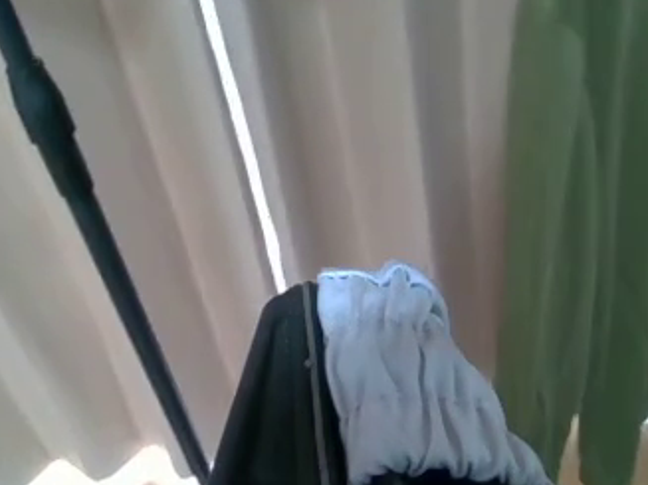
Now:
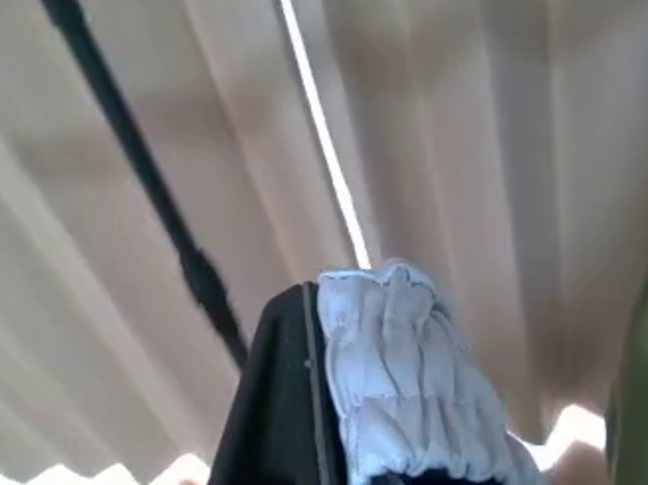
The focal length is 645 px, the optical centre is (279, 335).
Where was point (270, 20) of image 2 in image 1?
out of view
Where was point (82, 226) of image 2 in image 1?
out of view
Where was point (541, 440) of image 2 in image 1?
hidden
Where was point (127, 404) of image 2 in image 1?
out of view
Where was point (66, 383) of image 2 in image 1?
out of view
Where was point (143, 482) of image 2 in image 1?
out of view
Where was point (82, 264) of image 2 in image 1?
out of view
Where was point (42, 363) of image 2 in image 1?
out of view
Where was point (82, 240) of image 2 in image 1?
out of view
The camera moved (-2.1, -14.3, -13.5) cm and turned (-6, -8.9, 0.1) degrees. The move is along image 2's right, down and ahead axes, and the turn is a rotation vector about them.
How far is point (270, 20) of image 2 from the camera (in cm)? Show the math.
In image 1: out of view, so can't triangulate
Estimated depth ≈ 71.7 cm
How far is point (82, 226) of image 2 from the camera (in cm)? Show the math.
In image 1: out of view, so can't triangulate
Estimated depth ≈ 95.1 cm
